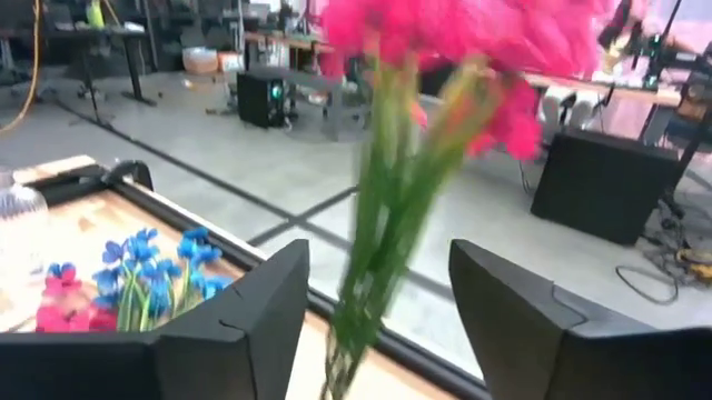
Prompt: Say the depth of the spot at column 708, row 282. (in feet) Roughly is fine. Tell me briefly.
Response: About 6 feet.

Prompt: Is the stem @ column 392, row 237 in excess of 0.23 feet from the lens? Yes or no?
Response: Yes.

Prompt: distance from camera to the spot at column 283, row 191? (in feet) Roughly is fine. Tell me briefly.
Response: Looks like 8 feet.

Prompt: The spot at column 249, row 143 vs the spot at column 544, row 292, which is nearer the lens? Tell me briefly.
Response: Should be the spot at column 544, row 292.

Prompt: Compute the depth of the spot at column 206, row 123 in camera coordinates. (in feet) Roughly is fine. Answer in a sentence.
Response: It's roughly 12 feet from the lens.

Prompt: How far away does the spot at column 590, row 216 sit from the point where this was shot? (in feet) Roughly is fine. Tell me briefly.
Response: Looks like 7 feet.

